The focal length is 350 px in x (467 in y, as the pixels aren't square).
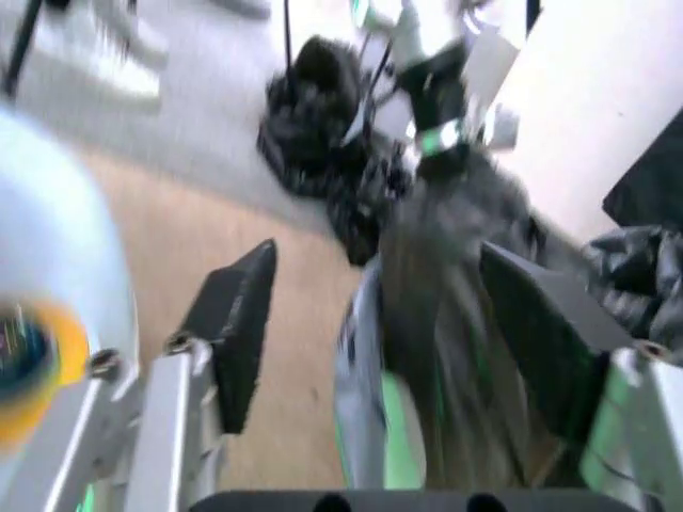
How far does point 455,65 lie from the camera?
0.961 ft

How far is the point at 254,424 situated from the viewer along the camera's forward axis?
0.51m

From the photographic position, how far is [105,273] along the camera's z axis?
0.29m

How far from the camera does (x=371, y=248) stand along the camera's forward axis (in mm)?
880

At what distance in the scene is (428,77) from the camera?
29.5cm

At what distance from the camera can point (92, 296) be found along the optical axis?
0.871 feet

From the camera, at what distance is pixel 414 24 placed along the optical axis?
28.3 centimetres

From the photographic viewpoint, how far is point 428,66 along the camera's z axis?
28.9 cm
